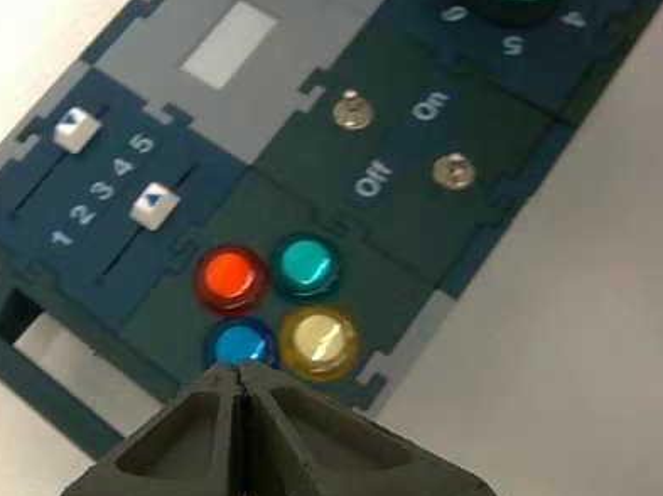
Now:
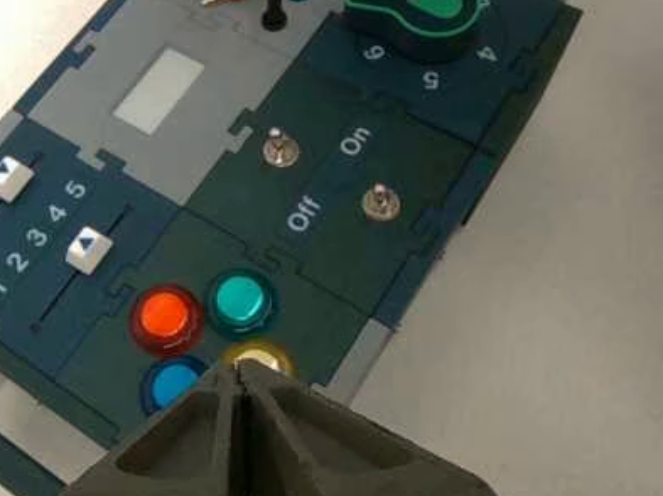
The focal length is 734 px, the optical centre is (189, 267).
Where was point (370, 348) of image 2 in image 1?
[433, 318]
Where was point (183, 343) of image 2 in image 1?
[246, 304]
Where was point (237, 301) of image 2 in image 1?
[302, 265]
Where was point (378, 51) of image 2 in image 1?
[459, 12]
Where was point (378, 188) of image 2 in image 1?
[453, 156]
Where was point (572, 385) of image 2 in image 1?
[633, 365]
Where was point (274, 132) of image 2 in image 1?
[348, 93]
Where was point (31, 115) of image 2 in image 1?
[97, 65]
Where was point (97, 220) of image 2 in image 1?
[163, 176]
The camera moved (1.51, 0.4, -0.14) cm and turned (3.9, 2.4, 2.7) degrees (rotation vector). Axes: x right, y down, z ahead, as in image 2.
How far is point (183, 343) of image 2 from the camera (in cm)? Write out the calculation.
Same point in image 1: (246, 304)
Lens distortion: small
With the camera's turn undone = (246, 304) rotated by (-3.9, -2.4, -2.7) degrees = (218, 352)
Shift in x = 218 − 183 = 35 px
Pixels from centre = 218 − 189 = 29 px
Depth = (focal length × move right − pixels from centre × move ahead) / shift = (734 × 1.51 − 29 × (-0.14)) / 35 = (1108.34 − (-4.06)) / 35 = 1112.4 / 35 = 31.8 cm
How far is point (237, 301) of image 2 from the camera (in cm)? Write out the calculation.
Same point in image 1: (302, 265)
Lens distortion: small
With the camera's turn undone = (302, 265) rotated by (-3.9, -2.4, -2.7) degrees = (272, 310)
Shift in x = 272 − 237 = 35 px
Pixels from centre = 272 − 189 = 83 px
Depth = (focal length × move right − pixels from centre × move ahead) / shift = (734 × 1.51 − 83 × (-0.14)) / 35 = (1108.34 − (-11.62)) / 35 = 1119.96 / 35 = 32.0 cm
